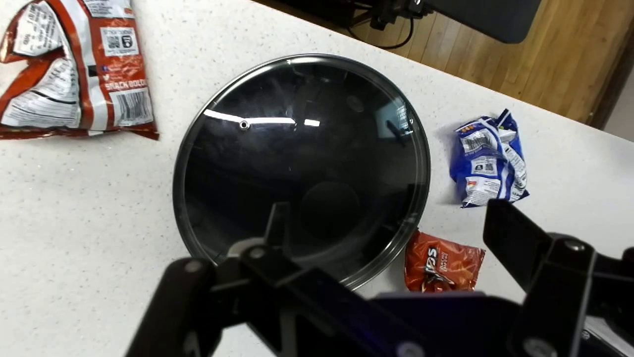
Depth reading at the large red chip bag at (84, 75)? about 11.7 in
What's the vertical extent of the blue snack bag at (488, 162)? about 2.4 in
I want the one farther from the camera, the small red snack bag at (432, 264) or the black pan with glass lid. the small red snack bag
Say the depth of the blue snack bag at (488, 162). about 18.9 in
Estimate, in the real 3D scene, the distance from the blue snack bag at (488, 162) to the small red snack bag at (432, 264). about 6.1 in
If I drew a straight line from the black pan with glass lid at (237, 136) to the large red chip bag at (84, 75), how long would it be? about 5.2 in
